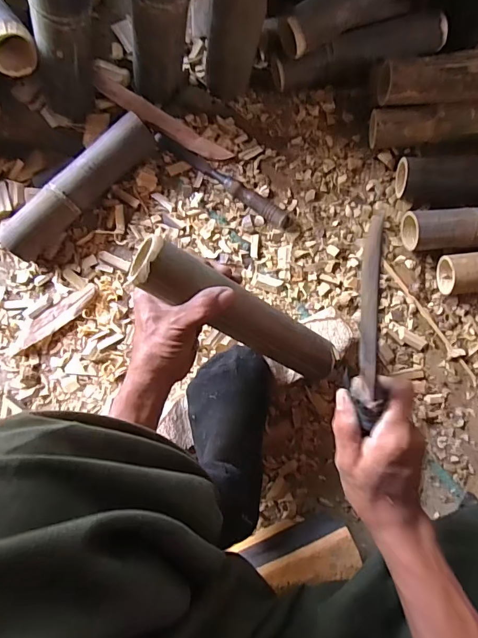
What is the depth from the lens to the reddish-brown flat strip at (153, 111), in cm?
63.6
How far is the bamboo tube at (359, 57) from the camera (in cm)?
61.6
